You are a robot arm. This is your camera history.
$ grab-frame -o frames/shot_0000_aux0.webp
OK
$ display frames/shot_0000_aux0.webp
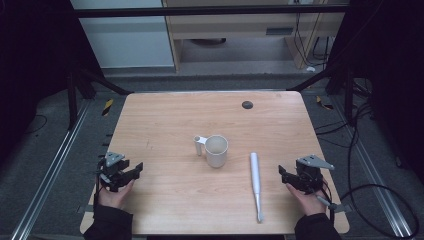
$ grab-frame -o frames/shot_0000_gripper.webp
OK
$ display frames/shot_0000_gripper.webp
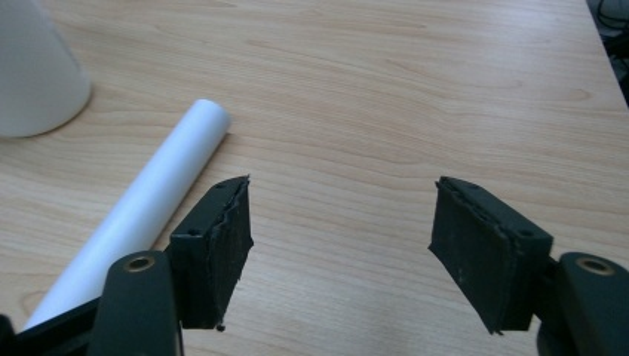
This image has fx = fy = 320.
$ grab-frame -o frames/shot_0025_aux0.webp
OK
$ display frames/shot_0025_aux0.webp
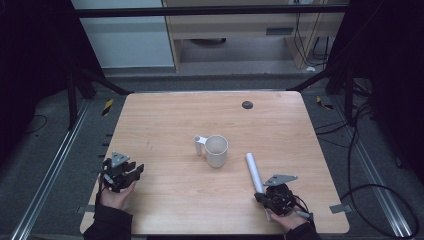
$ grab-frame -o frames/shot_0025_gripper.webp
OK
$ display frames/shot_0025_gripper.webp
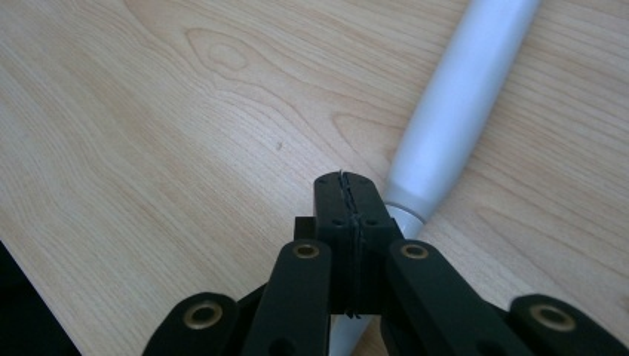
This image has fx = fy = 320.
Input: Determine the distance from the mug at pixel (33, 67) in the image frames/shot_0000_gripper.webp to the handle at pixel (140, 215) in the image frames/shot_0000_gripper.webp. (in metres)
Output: 0.119
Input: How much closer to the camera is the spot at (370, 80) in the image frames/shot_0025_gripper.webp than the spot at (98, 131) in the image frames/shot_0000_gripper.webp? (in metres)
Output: 0.067
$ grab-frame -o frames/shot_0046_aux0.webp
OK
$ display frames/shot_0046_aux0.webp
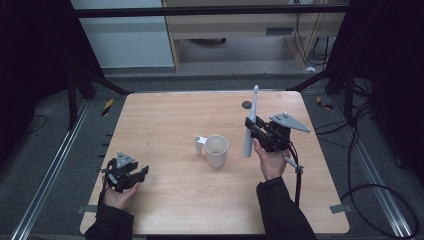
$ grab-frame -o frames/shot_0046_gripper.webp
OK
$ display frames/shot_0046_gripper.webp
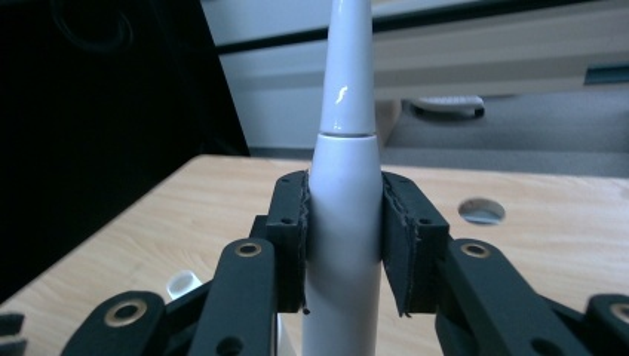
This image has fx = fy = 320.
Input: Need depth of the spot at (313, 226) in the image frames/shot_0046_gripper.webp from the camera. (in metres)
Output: 0.093
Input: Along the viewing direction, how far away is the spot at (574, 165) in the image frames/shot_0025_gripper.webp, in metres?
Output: 0.118
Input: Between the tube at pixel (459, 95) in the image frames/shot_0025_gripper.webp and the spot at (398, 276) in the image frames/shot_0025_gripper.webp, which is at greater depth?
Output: tube at pixel (459, 95) in the image frames/shot_0025_gripper.webp
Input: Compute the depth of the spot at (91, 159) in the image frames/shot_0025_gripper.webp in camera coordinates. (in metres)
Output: 0.152
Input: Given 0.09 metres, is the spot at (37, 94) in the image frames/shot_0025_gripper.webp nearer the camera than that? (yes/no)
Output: no
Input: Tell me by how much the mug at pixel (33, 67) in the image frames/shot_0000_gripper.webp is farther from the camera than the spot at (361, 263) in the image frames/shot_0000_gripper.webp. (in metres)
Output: 0.030
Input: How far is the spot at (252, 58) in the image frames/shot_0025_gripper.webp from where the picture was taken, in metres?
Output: 0.159
